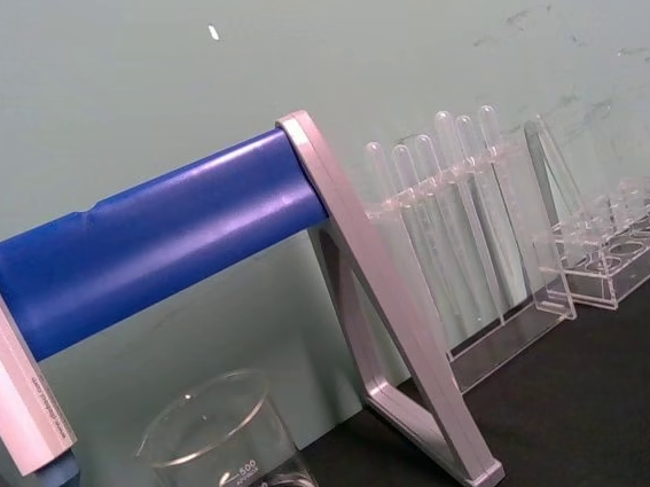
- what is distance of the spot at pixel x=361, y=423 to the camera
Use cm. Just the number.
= 47.9
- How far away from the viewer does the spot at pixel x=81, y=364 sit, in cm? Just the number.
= 42.5
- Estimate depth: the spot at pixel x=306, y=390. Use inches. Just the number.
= 20.1
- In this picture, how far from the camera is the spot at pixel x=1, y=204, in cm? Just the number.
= 39.8
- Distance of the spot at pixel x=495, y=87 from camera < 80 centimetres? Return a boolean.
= true
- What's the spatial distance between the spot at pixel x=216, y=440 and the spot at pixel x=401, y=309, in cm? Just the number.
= 16.6
